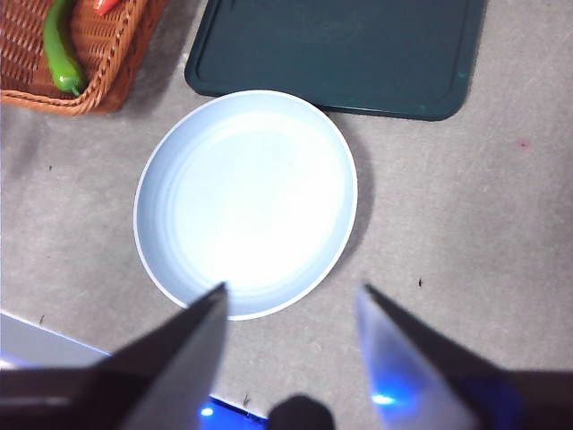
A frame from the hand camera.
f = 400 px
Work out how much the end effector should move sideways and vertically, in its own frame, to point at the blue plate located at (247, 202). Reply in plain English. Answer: To line the gripper up with the blue plate located at (247, 202) in its own frame, it should move 42 mm left and 49 mm down.
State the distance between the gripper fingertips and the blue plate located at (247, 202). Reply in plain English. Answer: The blue plate located at (247, 202) sits 244 mm from the gripper's fingertips.
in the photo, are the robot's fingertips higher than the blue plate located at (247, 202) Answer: No.
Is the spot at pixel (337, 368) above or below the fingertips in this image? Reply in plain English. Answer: The spot at pixel (337, 368) appears below the fingertips in the image.
